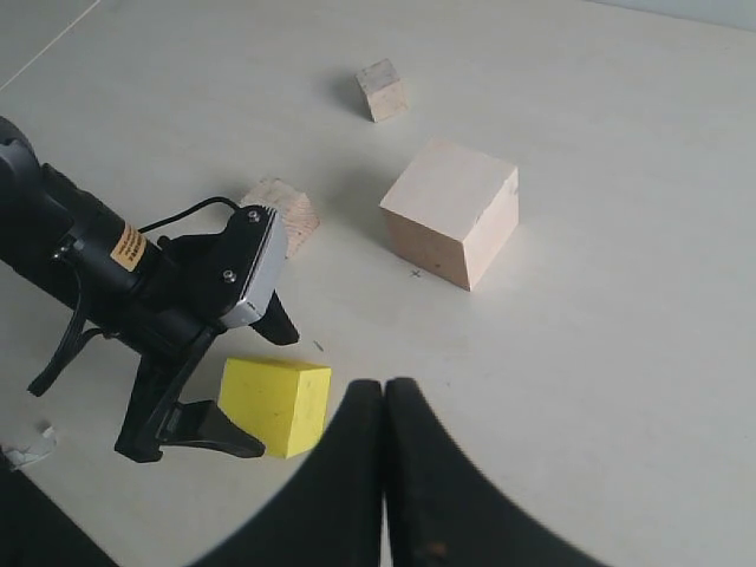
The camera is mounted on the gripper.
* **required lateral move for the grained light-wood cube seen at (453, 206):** Right
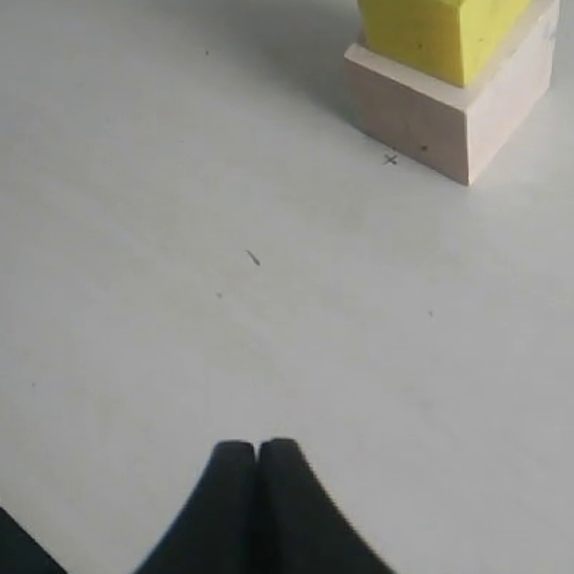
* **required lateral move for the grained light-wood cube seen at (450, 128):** Right
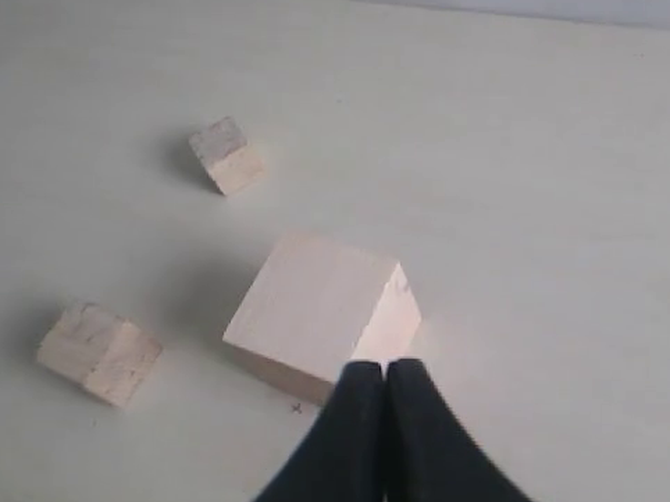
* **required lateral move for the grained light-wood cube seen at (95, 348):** Left
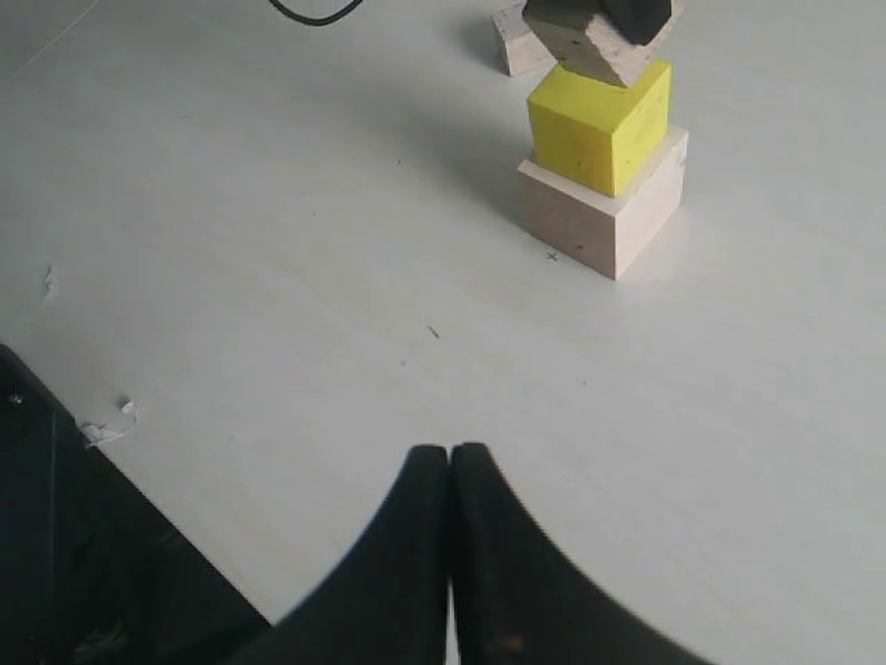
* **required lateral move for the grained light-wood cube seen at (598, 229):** Right
